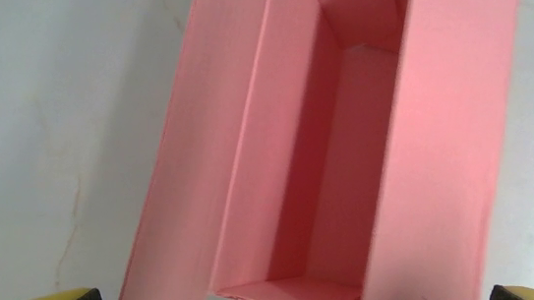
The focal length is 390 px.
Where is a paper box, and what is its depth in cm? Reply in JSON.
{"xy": [325, 178], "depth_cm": 22.7}
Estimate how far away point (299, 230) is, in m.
0.211
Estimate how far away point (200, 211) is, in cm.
13.4
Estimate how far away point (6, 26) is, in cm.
28.4
